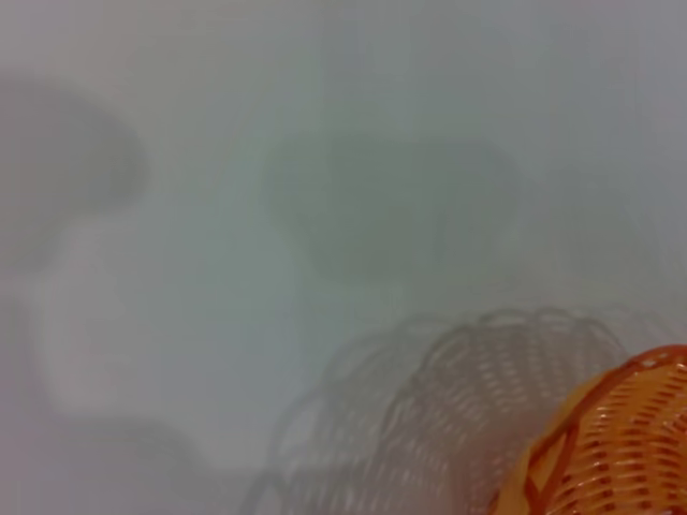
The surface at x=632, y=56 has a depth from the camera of 342 mm.
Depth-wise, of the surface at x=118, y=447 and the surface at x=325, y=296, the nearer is the surface at x=118, y=447.
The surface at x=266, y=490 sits 187 mm from the camera.
